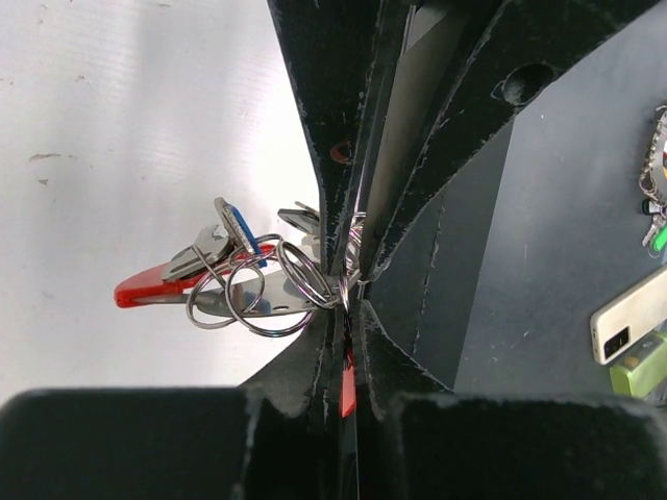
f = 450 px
Looking at this photo, what's the depth of the point at 383,357? Give it in mm.

Around 93 millimetres.

What's the z-distance of the point at 537,152 from the camera? Give it in mm.

The depth is 471 millimetres.

How far back from the lens is the point at 426,399? Give it in mm.

33 millimetres.

closer one? the point at 502,276 / the point at 351,146

Looks like the point at 351,146.

What is the depth value of the point at 548,102? Give it in mm.

462 millimetres or so.

How long would a straight line from the point at 502,276 to the point at 548,102 be? Give it in mm.

Straight line: 190 millimetres.

